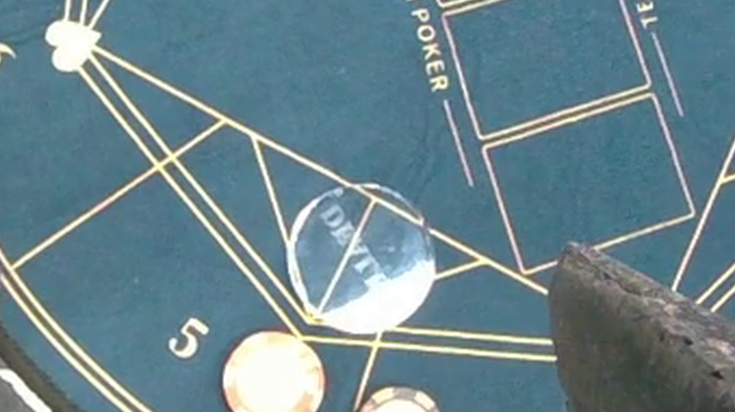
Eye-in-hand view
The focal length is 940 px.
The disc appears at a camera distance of 407mm.
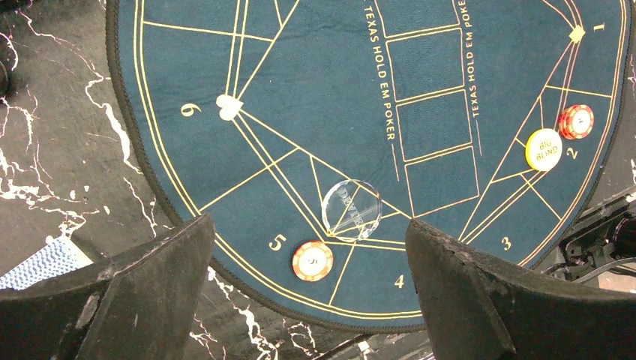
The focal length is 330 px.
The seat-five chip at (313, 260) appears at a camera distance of 319mm.
